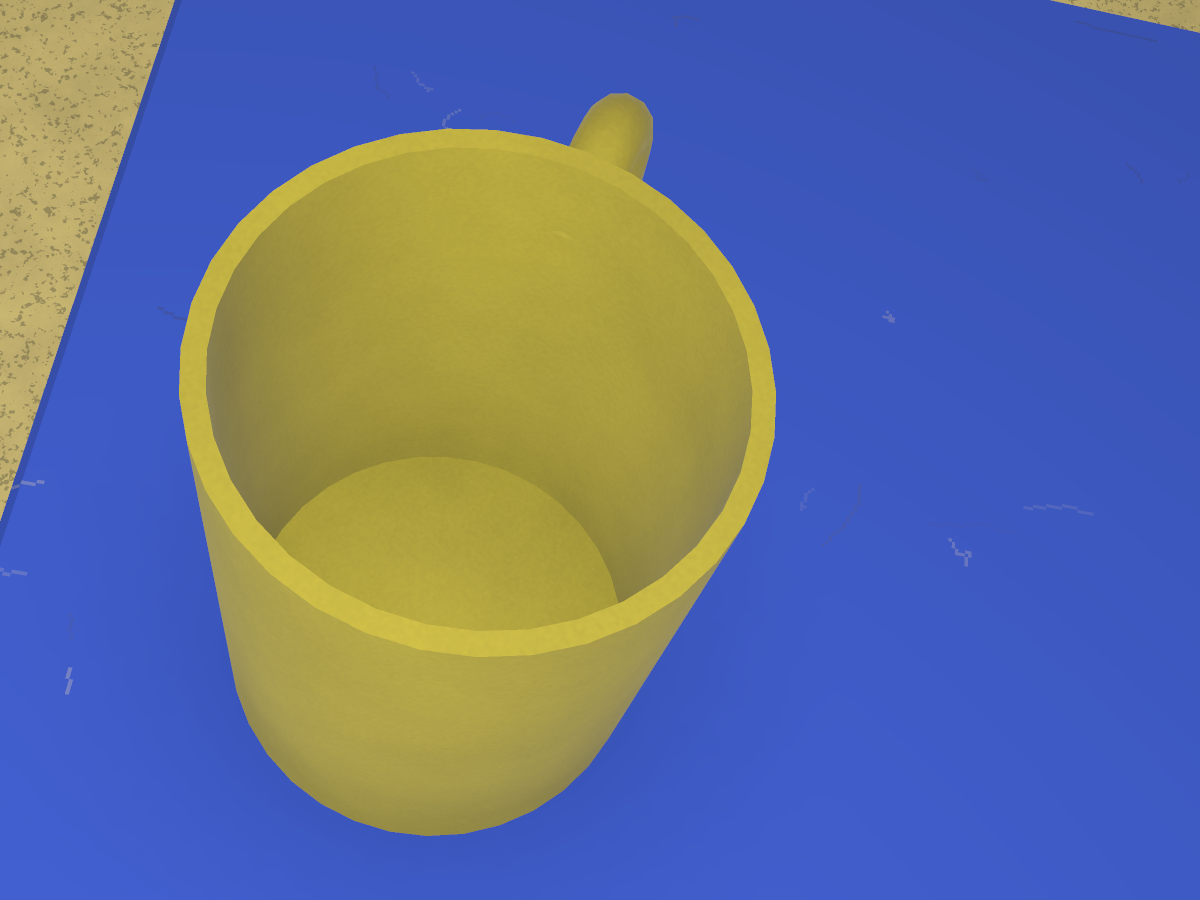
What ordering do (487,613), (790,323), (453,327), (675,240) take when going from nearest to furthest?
(675,240) → (453,327) → (487,613) → (790,323)

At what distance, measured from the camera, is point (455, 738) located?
0.195 meters

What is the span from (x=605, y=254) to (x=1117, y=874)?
15.0 centimetres

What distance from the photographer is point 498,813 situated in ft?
0.800

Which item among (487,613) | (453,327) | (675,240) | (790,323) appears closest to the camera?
(675,240)

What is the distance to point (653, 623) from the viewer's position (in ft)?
0.575

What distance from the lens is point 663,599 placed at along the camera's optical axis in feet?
0.560

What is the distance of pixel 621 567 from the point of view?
0.264m

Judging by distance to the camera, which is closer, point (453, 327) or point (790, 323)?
point (453, 327)

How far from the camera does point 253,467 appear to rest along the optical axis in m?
0.229

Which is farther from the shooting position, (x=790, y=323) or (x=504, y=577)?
(x=790, y=323)

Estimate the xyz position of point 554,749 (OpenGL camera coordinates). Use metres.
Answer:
(-0.007, -0.043, -0.214)

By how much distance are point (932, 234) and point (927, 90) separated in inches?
1.55

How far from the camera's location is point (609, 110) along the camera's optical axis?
8.54 inches

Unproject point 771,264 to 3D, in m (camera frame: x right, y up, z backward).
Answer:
(0.036, 0.039, -0.313)

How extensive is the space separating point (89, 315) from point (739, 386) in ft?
0.485

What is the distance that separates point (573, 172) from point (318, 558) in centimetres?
10.0

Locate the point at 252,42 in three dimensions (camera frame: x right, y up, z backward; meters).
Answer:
(-0.073, 0.086, -0.316)

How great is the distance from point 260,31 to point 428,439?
0.352 ft

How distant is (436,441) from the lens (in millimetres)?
271

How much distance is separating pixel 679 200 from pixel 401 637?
17.3 centimetres

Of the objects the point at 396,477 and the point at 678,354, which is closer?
the point at 678,354

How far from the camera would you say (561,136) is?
1.044 feet
